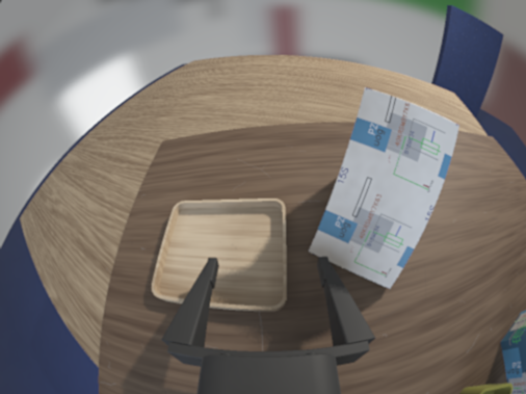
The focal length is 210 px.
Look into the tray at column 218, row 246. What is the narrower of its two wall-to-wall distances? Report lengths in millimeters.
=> 87 mm
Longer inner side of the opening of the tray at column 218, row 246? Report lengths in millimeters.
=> 100 mm
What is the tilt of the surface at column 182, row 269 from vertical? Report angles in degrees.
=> 90 degrees
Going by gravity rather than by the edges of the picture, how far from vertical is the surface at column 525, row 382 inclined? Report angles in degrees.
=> 0 degrees
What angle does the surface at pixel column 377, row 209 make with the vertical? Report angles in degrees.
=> 39 degrees
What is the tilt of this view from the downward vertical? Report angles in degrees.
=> 39 degrees
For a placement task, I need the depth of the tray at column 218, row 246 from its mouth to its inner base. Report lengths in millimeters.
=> 9 mm
